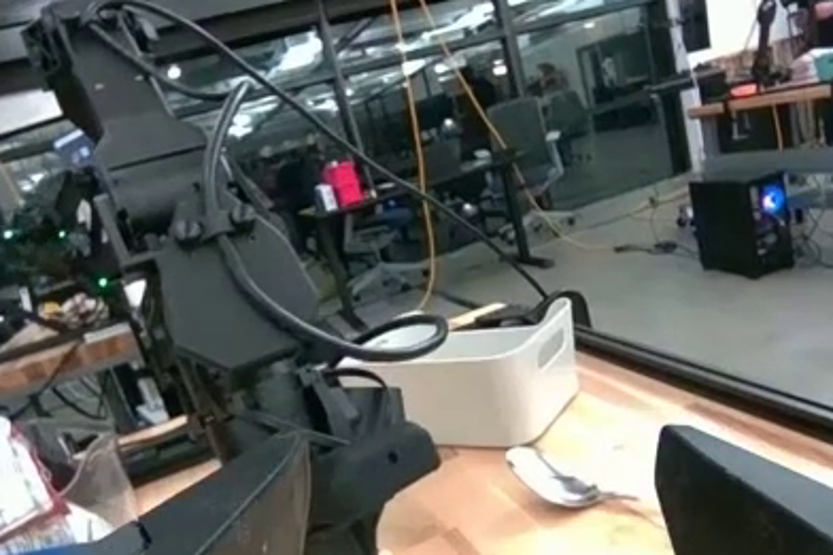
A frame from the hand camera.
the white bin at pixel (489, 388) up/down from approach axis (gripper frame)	down by 6.4 in
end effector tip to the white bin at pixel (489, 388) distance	16.9 in
